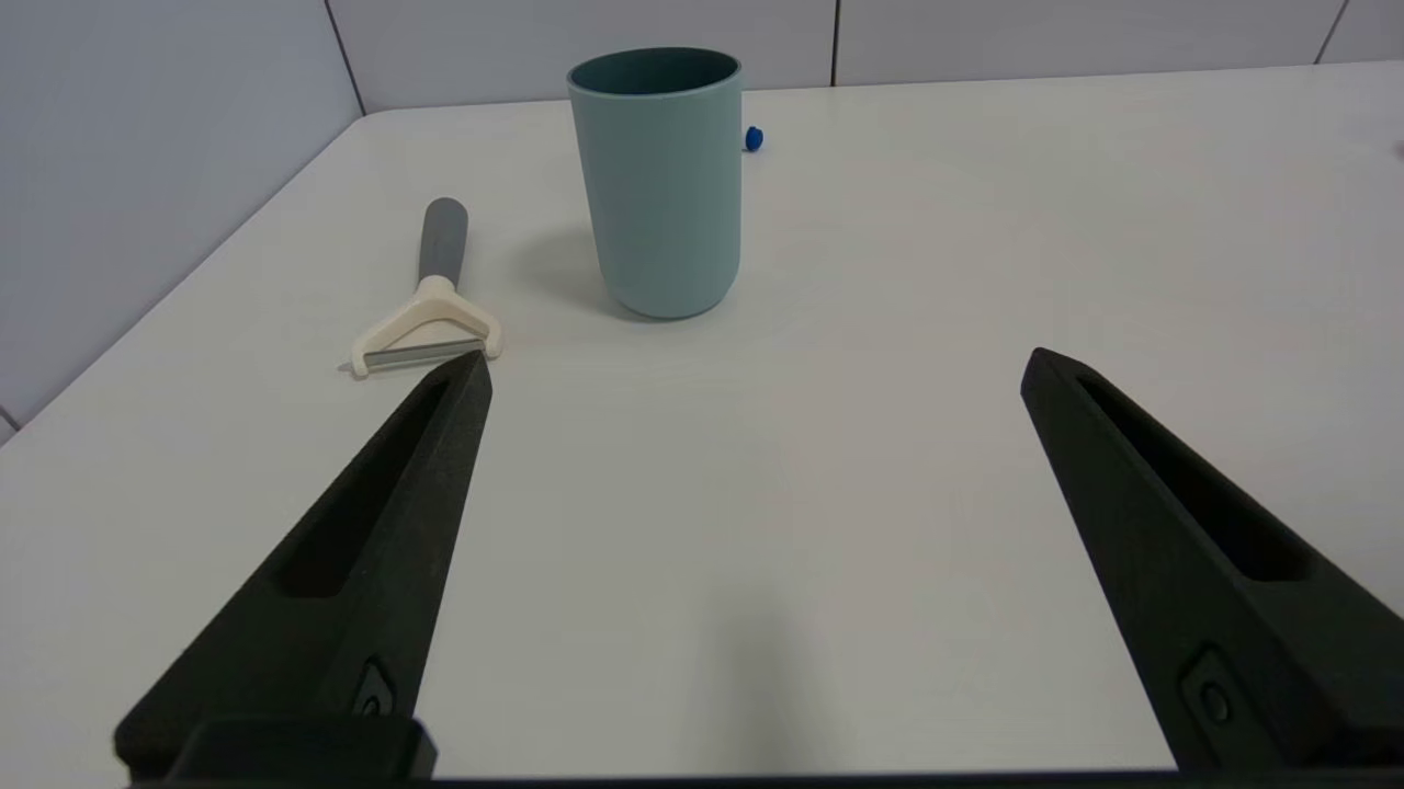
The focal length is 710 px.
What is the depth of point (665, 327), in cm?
33.5
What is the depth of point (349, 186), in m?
0.487
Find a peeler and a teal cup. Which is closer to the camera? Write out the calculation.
Peeler: at (436, 302), depth ≈ 33.9 cm
Teal cup: at (670, 187), depth ≈ 28.8 cm
Depths: 28.8 < 33.9
Closer: teal cup
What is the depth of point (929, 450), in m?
0.263
